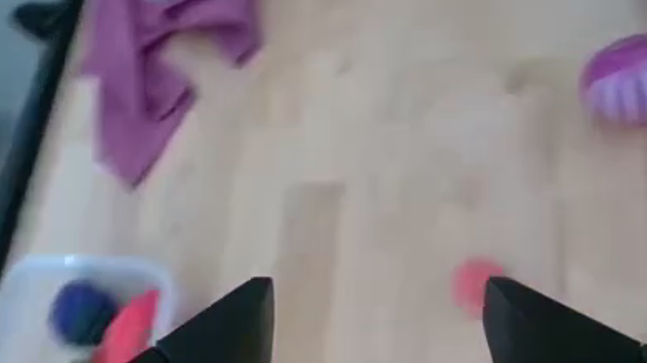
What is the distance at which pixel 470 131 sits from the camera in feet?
1.156

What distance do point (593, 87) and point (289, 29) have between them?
257mm

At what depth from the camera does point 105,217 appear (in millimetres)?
476

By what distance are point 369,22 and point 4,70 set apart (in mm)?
2417

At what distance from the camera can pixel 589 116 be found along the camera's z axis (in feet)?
1.052

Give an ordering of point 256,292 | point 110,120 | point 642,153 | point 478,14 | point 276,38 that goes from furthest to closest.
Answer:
point 110,120, point 276,38, point 478,14, point 642,153, point 256,292

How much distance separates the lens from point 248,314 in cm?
8.5

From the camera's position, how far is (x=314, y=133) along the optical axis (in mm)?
409

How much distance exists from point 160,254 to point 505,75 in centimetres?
29.3

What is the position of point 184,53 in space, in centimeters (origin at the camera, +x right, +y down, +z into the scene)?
(-12.8, -11.8, 50.8)

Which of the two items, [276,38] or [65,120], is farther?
[65,120]

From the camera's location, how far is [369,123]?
39.0 centimetres

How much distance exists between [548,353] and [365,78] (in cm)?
34.3

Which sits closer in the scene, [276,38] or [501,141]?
[501,141]

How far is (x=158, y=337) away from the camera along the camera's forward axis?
341 millimetres

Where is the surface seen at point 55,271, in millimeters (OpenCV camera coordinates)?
(-208, 70, 417)

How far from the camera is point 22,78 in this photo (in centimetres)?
226.8

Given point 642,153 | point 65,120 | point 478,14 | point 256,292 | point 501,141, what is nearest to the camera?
point 256,292

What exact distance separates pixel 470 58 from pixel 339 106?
0.328 feet

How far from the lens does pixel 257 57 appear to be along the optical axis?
1.525ft

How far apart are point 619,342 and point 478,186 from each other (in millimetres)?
268

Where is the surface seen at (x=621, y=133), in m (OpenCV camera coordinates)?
(0.173, -0.028, 0.309)

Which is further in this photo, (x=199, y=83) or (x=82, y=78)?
(x=82, y=78)
